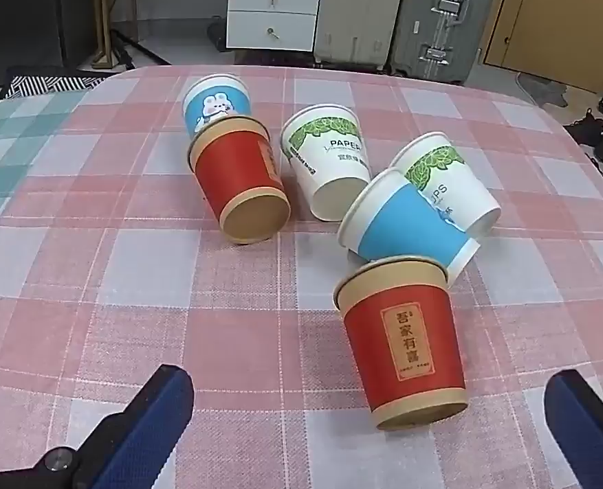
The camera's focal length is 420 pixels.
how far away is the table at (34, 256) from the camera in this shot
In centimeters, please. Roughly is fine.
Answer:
33 centimeters
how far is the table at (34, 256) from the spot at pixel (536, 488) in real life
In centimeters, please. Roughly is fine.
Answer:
43 centimeters
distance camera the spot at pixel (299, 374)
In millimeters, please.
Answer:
272 millimeters
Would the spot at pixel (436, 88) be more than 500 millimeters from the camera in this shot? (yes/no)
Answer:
yes
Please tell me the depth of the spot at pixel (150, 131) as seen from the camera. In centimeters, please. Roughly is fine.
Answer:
47 centimeters
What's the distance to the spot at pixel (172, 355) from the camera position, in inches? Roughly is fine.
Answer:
11 inches
